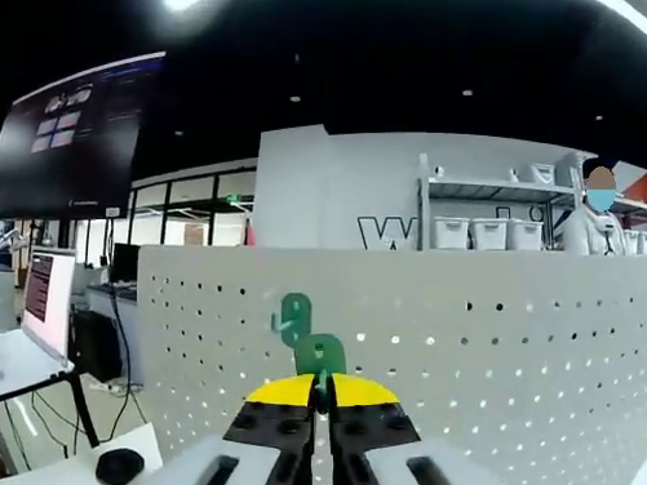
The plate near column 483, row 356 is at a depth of 16.2 centimeters.
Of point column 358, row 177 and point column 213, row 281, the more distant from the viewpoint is point column 358, row 177.
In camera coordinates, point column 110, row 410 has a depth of 113.5 centimeters.
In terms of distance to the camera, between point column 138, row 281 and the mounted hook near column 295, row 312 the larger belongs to point column 138, row 281.
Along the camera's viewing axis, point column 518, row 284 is 16.0 centimeters out.
